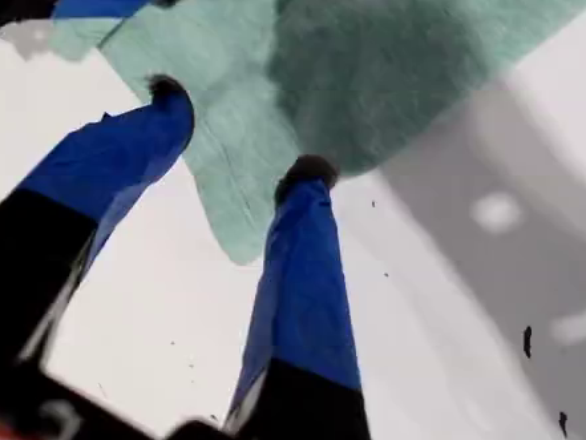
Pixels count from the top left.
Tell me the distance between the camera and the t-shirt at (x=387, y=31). 19.5cm
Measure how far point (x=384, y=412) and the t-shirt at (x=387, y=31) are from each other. 14.6cm
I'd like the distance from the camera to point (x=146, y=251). 29.8cm
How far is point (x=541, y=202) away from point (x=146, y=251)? 17.7cm
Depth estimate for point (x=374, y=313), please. 24.1cm
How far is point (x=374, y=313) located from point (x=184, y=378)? 12.3cm
